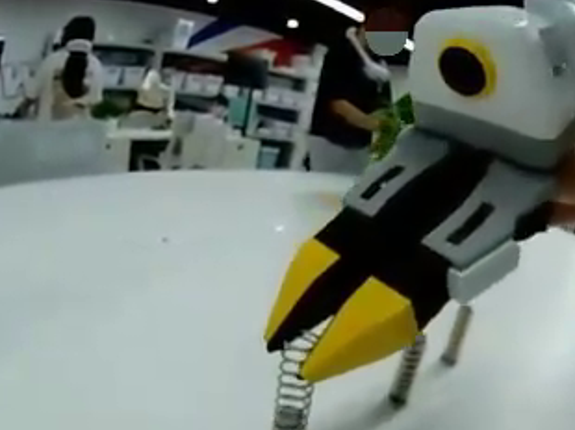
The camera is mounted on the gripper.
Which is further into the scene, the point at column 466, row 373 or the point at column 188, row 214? the point at column 188, row 214
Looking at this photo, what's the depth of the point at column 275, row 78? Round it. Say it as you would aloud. five hundred thirty-two centimetres
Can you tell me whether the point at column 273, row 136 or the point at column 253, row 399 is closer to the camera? the point at column 253, row 399
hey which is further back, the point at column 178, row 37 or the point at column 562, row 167 the point at column 178, row 37
